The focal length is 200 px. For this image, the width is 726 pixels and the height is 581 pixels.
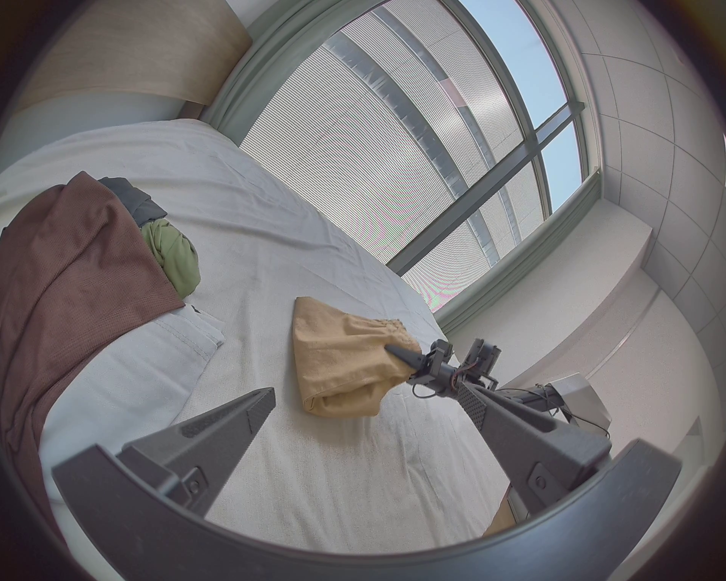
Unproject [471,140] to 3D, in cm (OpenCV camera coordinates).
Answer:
(76.2, -105.8, 106.3)

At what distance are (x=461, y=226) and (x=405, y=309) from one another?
2.983 ft

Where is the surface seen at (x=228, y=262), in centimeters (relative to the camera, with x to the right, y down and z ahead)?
(-25.3, -5.2, 32.5)

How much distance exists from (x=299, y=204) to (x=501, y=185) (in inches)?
56.92

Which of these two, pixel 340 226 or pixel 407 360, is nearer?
pixel 407 360

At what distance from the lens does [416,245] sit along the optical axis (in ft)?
4.870

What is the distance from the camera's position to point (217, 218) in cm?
35.9

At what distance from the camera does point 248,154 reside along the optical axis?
0.779m

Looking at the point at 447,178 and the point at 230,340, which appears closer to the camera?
the point at 230,340

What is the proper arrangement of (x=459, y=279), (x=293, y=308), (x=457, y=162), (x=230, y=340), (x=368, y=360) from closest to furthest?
(x=230, y=340)
(x=368, y=360)
(x=293, y=308)
(x=457, y=162)
(x=459, y=279)

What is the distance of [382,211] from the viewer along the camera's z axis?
1297 millimetres

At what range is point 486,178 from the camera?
48.70 inches

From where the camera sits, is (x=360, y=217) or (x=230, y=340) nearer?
(x=230, y=340)

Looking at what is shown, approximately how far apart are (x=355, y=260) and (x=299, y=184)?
0.606 meters

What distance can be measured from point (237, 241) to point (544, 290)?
2.425m

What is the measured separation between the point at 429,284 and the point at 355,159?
1167 millimetres

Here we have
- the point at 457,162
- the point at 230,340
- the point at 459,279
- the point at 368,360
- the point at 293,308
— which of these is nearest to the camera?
the point at 230,340

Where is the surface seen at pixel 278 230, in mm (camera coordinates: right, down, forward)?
(-249, -178, 541)

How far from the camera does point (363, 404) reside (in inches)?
10.65

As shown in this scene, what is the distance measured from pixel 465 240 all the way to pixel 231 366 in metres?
1.713

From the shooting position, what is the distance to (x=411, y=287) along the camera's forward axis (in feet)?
5.236

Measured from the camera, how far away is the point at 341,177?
1.086m

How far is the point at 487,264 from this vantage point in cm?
170.7
